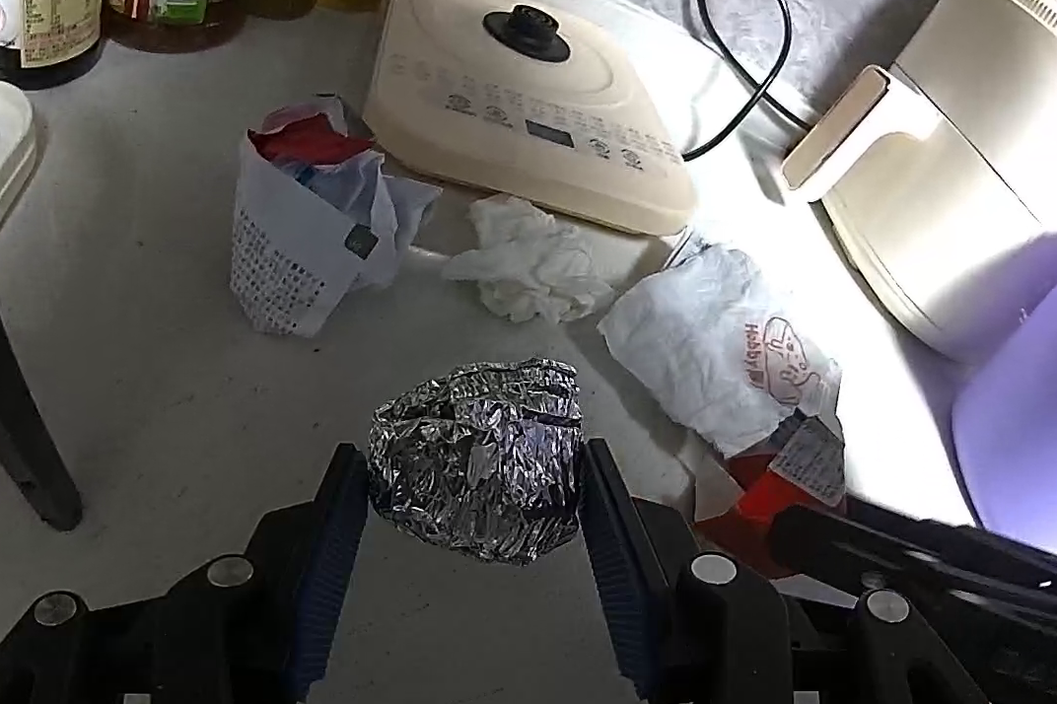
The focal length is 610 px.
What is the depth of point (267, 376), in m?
0.176
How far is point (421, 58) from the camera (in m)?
0.279
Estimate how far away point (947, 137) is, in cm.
29.8
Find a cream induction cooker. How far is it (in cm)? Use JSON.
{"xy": [504, 94], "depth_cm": 28.6}
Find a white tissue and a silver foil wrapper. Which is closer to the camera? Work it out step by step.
White tissue: pixel (530, 263), depth: about 22.9 cm
Silver foil wrapper: pixel (476, 455), depth: about 10.4 cm
Compare the depths: 10.4 < 22.9
Answer: silver foil wrapper
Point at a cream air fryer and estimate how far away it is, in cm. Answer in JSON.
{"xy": [952, 170], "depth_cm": 29.5}
